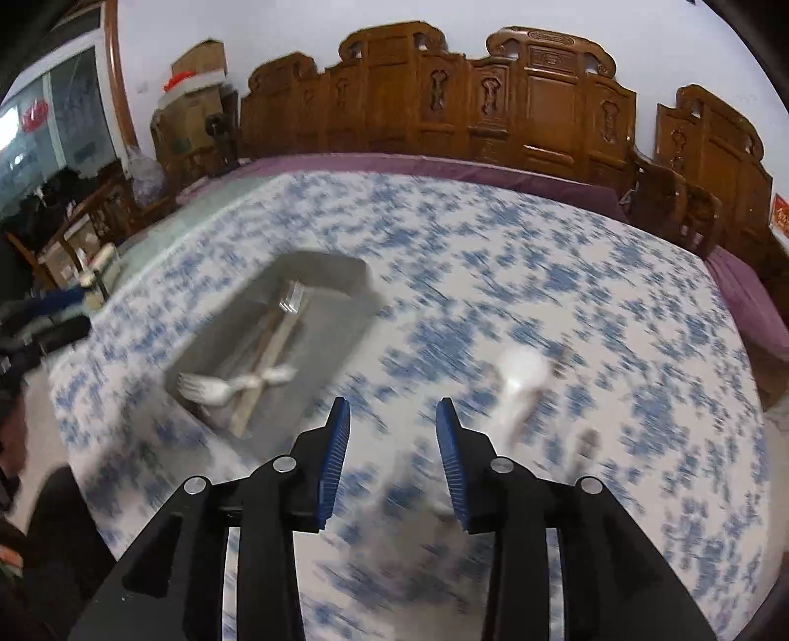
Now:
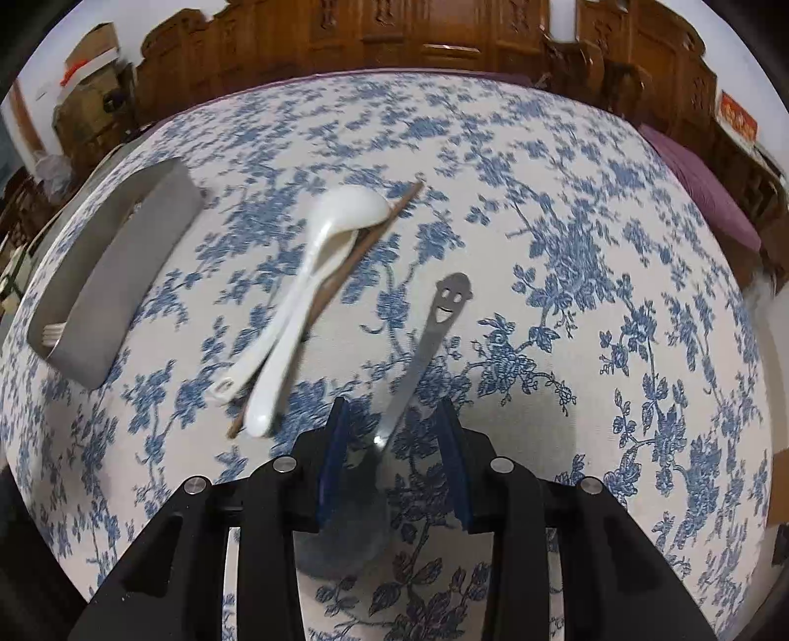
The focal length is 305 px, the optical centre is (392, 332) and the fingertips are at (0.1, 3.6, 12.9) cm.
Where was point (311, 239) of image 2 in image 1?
[506, 388]
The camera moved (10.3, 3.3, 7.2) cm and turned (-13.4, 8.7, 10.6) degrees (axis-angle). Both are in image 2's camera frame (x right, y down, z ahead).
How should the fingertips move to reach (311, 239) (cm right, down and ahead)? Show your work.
In image 1: (506, 388)
Lens distortion: too large to triangulate
Depth by eye ~ 17.0 cm
Right of the camera ~ -4.8 cm
Down from the camera ~ -5.5 cm
From the fingertips = (right, down, depth) - fingertips = (-4.8, -5.5, 17.0) - (0.1, 3.6, 12.9) = (-4.9, -9.1, 4.1) cm
Between the fingers? no
